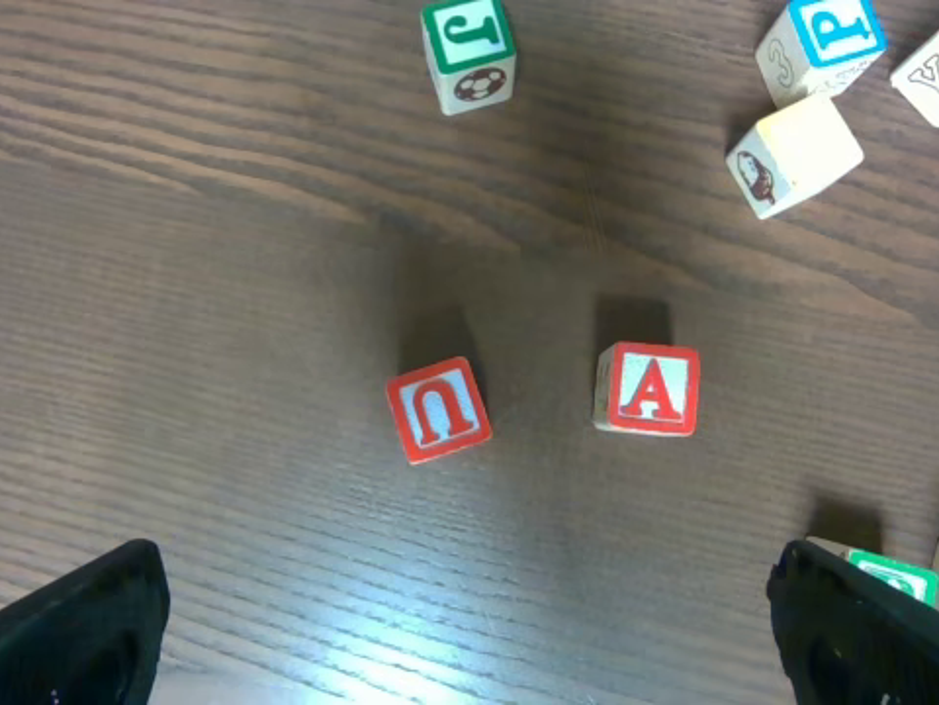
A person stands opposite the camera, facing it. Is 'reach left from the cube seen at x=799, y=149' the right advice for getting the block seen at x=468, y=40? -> No
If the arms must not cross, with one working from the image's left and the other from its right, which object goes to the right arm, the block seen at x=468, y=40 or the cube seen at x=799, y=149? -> The cube
